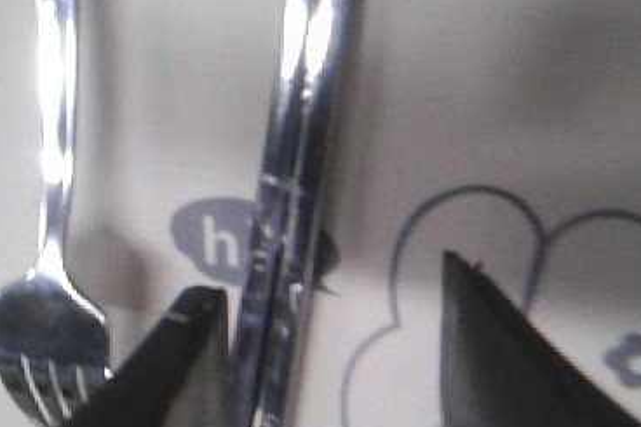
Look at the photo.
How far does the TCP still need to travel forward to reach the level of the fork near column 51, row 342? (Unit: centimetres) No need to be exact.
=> Approximately 3 centimeters.
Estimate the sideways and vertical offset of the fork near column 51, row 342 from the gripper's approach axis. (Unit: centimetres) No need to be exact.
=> You'd move 5 centimeters left and 2 centimeters down.
